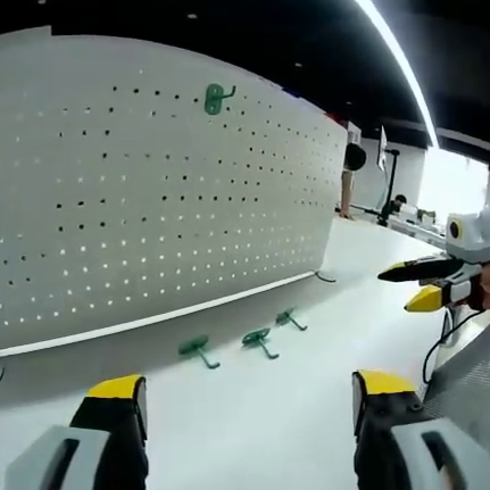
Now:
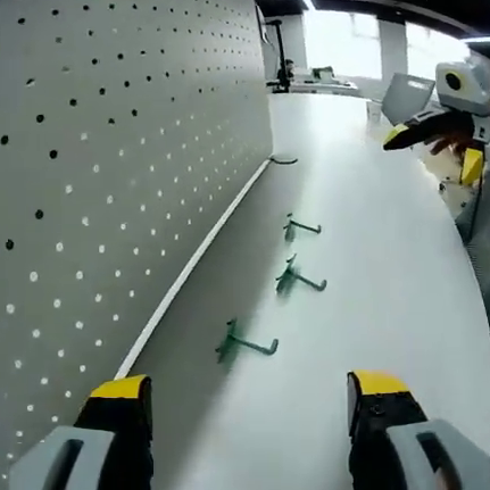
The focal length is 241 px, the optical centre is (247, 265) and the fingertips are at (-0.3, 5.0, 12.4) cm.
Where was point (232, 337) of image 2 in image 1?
[197, 347]
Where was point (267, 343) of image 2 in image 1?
[212, 362]
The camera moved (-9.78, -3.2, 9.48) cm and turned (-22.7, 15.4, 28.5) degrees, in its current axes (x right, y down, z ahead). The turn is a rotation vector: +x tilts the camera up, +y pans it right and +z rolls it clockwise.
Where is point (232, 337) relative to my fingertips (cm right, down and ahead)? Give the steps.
Match in image 1: (197, 347)
Lens distortion: small
Corrected for the turn = (197, 347) rotated by (22.7, -15.4, -28.5) degrees = (156, 284)
Parallax in x = 156 - 232 = -76 px
Pixels from centre = 156 - 247 = -91 px
Depth = (focal length × move right - pixels from centre × move ahead) / parallax = (241 × (-9.78) - (-91) × 9.48) / (-76) = (-2356.98 - (-862.68)) / (-76) = -1494.3 / (-76) = 19.7 cm
Right of the camera ≈ -1.3 cm
Down from the camera ≈ 6.1 cm
Offset = (right, down, depth) - fingertips = (-1.3, 6.1, 19.7) - (-0.3, 5.0, 12.4) = (-1.0, 1.1, 7.3) cm
Between the fingers? no
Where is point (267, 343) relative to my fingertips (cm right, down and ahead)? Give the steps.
Match in image 1: (212, 362)
Lens distortion: small
Corrected for the turn = (212, 362) rotated by (22.7, -15.4, -28.5) degrees = (177, 287)
Parallax in x = 177 - 267 = -90 px
Pixels from centre = 177 - 247 = -70 px
Depth = (focal length × move right - pixels from centre × move ahead) / parallax = (241 × (-9.78) - (-70) × 9.48) / (-90) = (-2356.98 - (-663.6)) / (-90) = -1693.38 / (-90) = 18.8 cm
Right of the camera ≈ 1.7 cm
Down from the camera ≈ 6.4 cm
Offset = (right, down, depth) - fingertips = (1.7, 6.4, 18.8) - (-0.3, 5.0, 12.4) = (2.0, 1.4, 6.4) cm
Between the fingers? no
